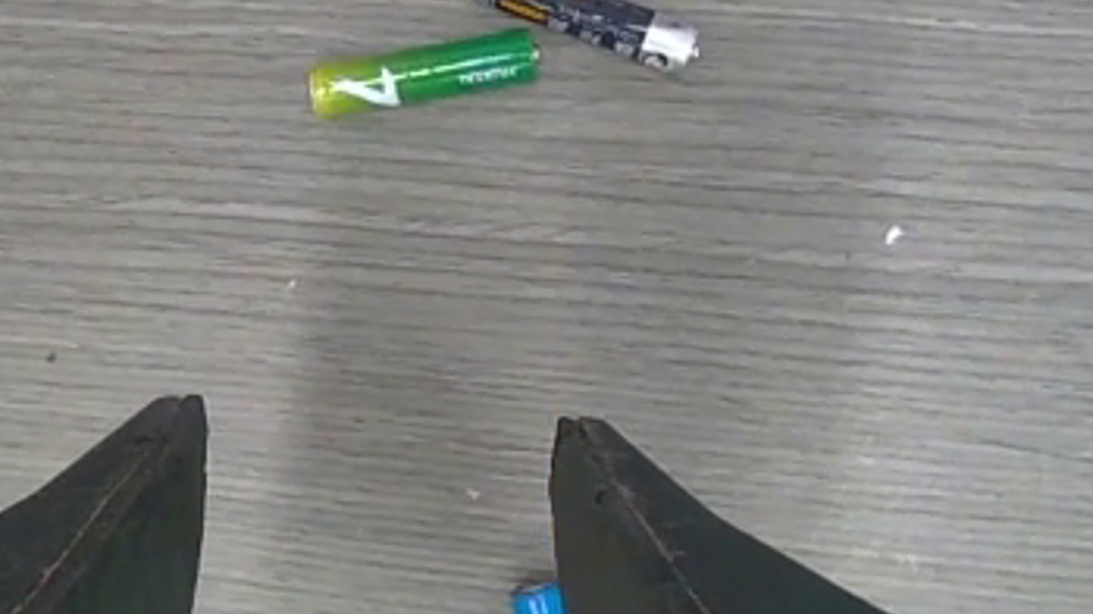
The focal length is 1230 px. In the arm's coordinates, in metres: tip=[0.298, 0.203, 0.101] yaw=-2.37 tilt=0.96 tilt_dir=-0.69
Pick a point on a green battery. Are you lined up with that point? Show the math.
Green battery: pixel (421, 73)
Where the gripper would land if lowered vertically: (451, 420)
Gap right in the image ≈ -0.005 m
Gap up in the image ≈ 0.064 m
Image right, in the arm's axes = (cos(yaw), sin(yaw)) = (cos(-2.37), sin(-2.37)) = (-0.717, -0.697)
Image up, in the arm's axes = (-sin(yaw), cos(yaw)) = (0.697, -0.717)
Move = gap right · image right + gap up · image up = -0.005 · (-0.717, -0.697) + 0.064 · (0.697, -0.717) = (0.048, -0.042) m
Target = tip + move = (0.298, 0.203) + (0.048, -0.042) = (0.346, 0.161) m
Length of the move = √(0.048² + (-0.042)²) = 0.064 m
Lined up (within 0.02 m)? 0.064 ≥ 0.02, so no
